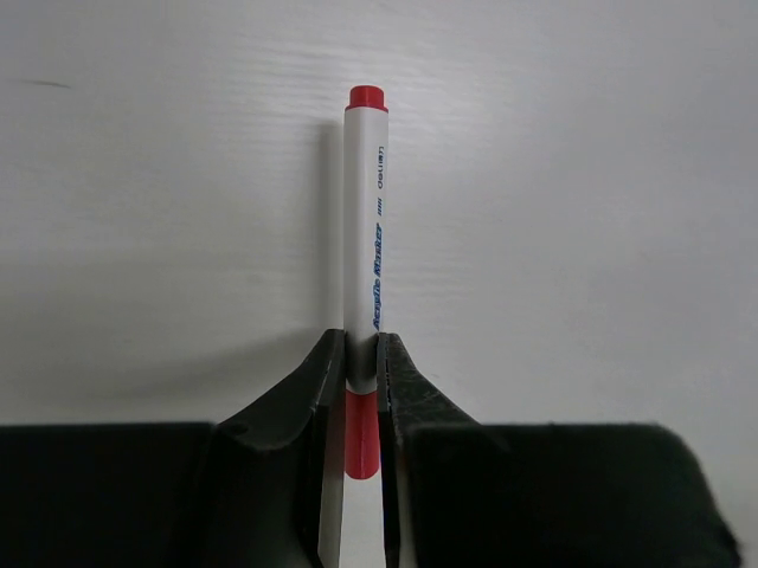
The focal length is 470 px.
Before I go further, how long is the red-capped marker? No need to be exact.
=> 5 inches
Let me know the depth of the red-capped marker. No need to be exact.
=> 5 inches
